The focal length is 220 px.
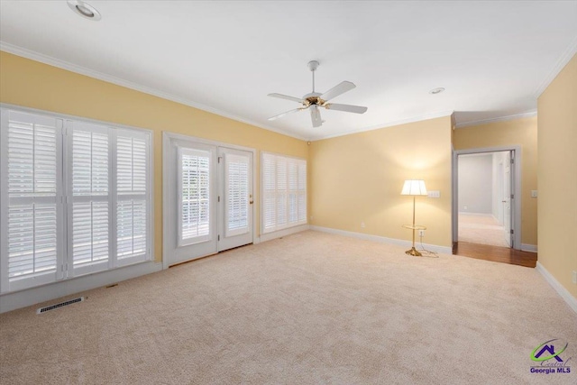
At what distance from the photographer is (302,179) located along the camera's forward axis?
6.11m

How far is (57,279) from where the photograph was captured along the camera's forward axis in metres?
2.48

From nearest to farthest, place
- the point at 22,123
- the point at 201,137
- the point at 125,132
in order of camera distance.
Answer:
1. the point at 22,123
2. the point at 125,132
3. the point at 201,137

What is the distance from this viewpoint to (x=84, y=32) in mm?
2094

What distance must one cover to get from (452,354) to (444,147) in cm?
370

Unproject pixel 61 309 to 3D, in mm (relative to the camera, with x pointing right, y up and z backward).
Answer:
(-2368, -1224, -2266)

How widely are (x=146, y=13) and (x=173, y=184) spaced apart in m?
2.23

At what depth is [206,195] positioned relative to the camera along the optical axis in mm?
3885

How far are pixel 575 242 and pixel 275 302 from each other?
3227 millimetres

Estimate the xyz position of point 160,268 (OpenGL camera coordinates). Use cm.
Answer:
(-196, -116, -333)

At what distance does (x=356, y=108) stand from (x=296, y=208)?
355 cm

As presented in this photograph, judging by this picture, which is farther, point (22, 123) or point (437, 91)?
point (437, 91)

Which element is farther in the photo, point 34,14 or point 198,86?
point 198,86

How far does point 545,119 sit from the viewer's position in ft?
9.81

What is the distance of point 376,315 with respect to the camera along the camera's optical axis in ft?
7.09

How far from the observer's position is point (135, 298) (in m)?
2.49

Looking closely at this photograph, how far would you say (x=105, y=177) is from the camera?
278cm

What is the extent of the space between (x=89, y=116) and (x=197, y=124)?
143 centimetres

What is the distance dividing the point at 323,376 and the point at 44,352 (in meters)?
2.12

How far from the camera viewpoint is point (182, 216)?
11.6ft

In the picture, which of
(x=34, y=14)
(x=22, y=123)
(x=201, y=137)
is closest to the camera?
(x=34, y=14)

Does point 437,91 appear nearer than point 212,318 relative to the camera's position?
No

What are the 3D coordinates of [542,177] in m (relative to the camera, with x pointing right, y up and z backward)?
(3.61, 0.22, -3.09)
